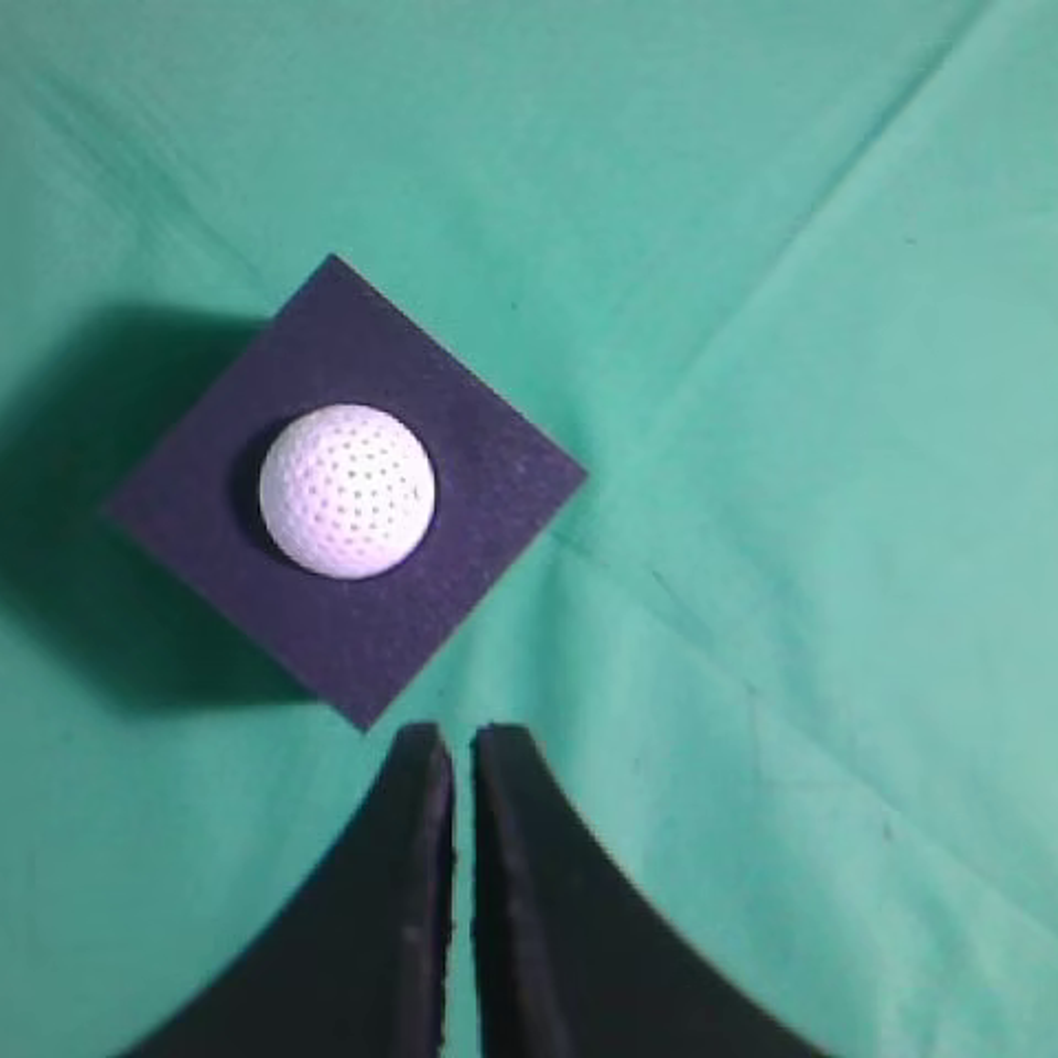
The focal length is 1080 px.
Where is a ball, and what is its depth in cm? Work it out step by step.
Position in the image: (344, 492)
Edge pixels: (258, 491), (435, 491)
Apparent size = 435 − 258 = 177 px
Actual size ≈ 4.0 cm
Distance = focal length × actual size / apparent size = 1080 × 4.0 / 177 = 24.4 cm
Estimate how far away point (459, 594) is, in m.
0.255
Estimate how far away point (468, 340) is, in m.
0.341
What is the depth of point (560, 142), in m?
0.350
